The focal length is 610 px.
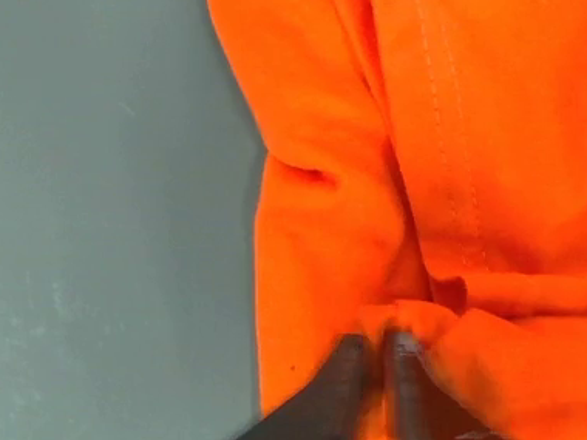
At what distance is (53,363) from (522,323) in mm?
132

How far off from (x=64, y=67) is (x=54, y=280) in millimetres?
57

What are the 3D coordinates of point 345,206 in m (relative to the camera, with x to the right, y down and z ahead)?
(0.014, -0.004, 0.159)

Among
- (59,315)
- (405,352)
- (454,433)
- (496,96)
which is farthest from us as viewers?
(59,315)

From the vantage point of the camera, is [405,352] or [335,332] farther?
[335,332]

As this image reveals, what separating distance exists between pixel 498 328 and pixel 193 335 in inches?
3.41

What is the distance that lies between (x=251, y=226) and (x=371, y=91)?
2.00 inches

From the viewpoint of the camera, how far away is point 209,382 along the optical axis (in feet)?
0.590

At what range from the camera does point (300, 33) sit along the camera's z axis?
0.159 meters

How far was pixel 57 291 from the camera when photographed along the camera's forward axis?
0.575 feet

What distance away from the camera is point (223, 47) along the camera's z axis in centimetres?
16.2

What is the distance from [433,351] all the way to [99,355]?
0.095 meters

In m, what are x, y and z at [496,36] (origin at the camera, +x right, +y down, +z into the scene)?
(0.054, -0.048, 0.157)

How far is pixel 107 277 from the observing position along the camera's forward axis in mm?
175

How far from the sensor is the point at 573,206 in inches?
6.20

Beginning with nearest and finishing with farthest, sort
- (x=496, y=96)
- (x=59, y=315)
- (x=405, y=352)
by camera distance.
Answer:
(x=405, y=352), (x=496, y=96), (x=59, y=315)

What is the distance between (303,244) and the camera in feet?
0.532

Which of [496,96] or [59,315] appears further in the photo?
[59,315]

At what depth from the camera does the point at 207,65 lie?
0.560ft

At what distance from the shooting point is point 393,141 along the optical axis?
0.159 meters

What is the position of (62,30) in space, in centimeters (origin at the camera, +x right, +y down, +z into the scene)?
(-5.9, -4.8, 16.8)
